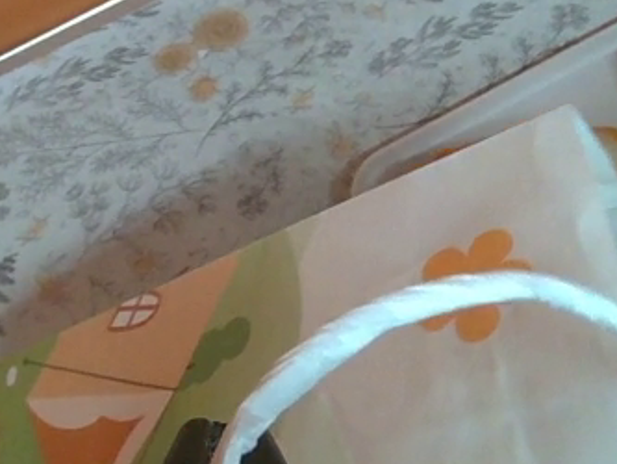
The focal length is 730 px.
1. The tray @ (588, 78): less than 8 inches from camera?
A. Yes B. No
B
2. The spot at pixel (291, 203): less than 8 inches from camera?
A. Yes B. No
B
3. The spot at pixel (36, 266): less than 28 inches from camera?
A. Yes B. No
A
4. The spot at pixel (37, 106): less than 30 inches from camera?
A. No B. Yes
B
